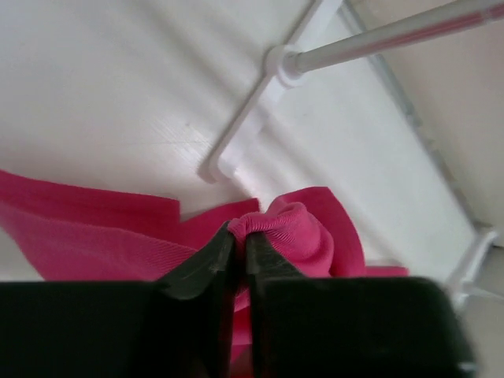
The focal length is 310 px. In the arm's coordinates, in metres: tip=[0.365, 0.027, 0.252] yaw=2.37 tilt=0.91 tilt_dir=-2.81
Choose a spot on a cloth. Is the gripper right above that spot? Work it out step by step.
Cloth: pixel (79, 234)
Where the gripper would land: (146, 188)
Gap right in the image ~ -0.070 m
Gap up in the image ~ -0.030 m
Image right, in the arm's axes = (cos(yaw), sin(yaw)) = (cos(2.37), sin(2.37)) = (-0.717, 0.697)
Image up, in the arm's axes = (-sin(yaw), cos(yaw)) = (-0.697, -0.717)
Move = gap right * image right + gap up * image up = -0.070 * (-0.717, 0.697) + (-0.030) * (-0.697, -0.717) = (0.071, -0.027) m
New position = tip + move = (0.365, 0.027) + (0.071, -0.027) = (0.436, 0.000) m
Distance to move = sqrt(0.071**2 + (-0.027)**2) = 0.076 m
Lined up (within 0.02 m)? 0.076 >= 0.02, so no
